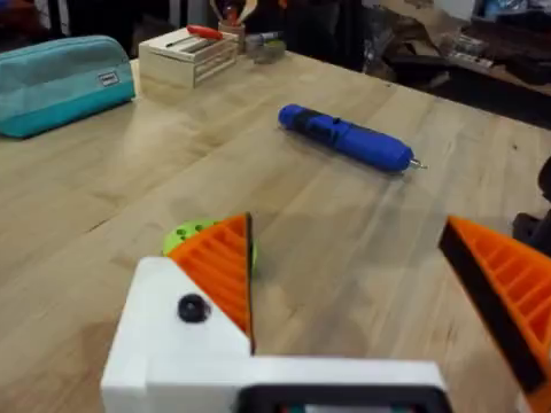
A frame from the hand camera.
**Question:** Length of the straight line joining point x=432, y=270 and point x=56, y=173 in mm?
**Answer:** Roughly 428 millimetres

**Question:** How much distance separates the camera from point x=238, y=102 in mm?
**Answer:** Roughly 715 millimetres

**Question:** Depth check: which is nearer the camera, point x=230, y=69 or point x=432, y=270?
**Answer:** Point x=432, y=270

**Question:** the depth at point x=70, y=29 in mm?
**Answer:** Roughly 2207 millimetres

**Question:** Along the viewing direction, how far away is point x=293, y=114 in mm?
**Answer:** Roughly 636 millimetres

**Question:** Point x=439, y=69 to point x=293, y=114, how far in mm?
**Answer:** Roughly 1150 millimetres

